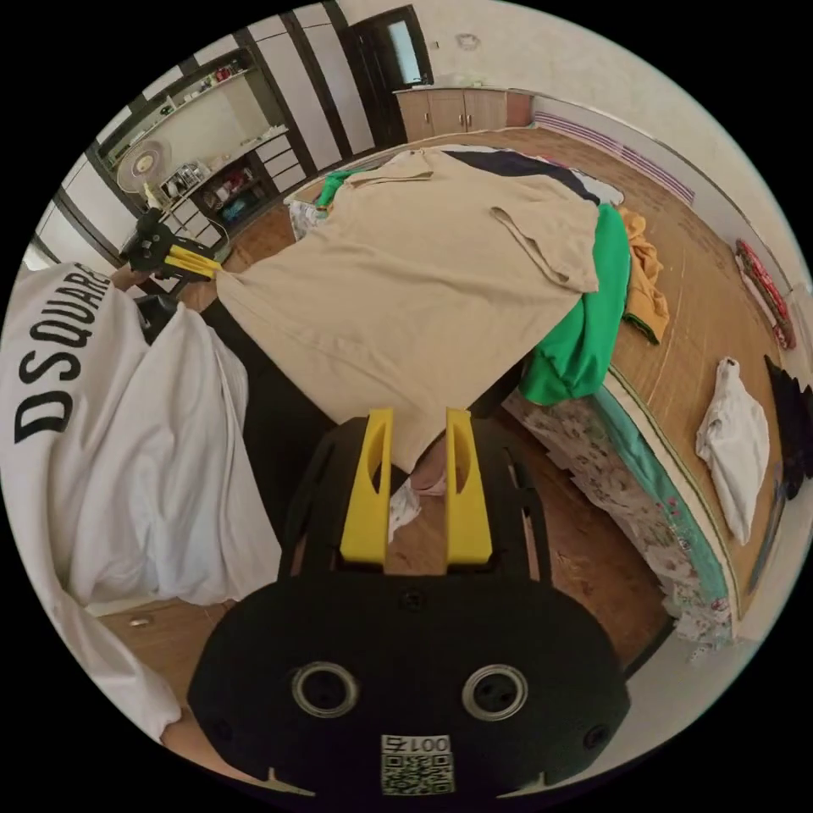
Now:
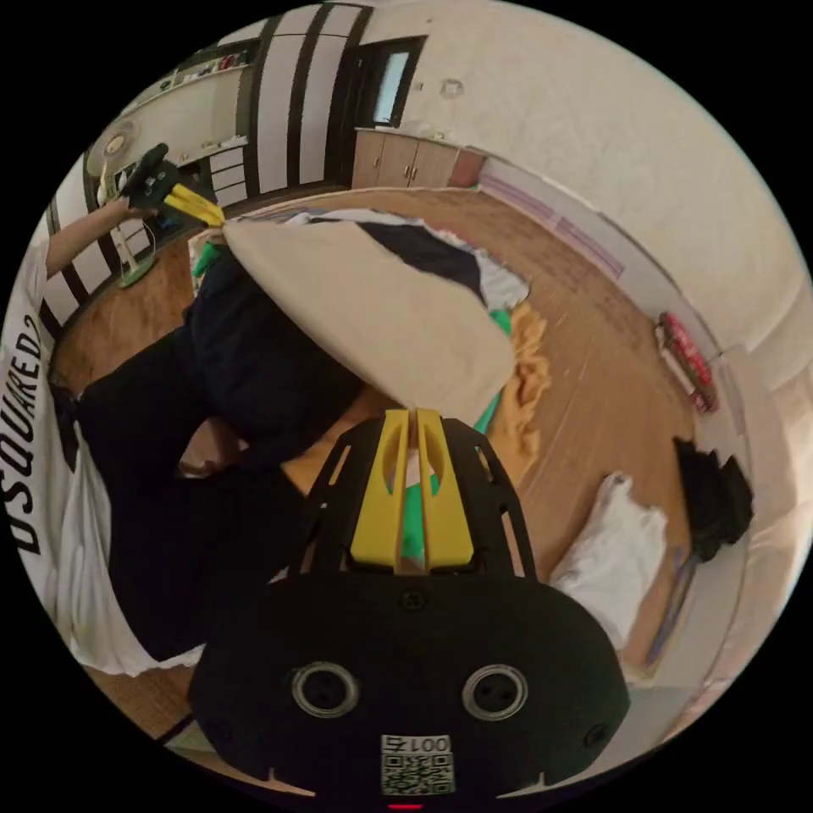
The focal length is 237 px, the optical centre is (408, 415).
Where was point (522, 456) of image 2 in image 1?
[658, 316]
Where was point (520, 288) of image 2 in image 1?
[617, 193]
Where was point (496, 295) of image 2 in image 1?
[602, 194]
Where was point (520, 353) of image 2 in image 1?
[632, 238]
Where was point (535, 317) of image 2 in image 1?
[636, 214]
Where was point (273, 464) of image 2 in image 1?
moved
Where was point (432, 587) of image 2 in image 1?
on the gripper
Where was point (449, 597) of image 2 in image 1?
on the gripper
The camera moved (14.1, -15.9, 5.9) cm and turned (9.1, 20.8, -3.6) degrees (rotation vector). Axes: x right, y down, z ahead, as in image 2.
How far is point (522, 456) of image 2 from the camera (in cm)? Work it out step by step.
Same point in image 1: (658, 316)
Lens distortion: too large to triangulate
Estimated depth ≈ 34.4 cm
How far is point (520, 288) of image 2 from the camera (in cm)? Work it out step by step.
Same point in image 1: (617, 193)
Lens distortion: too large to triangulate
Estimated depth ≈ 44.8 cm
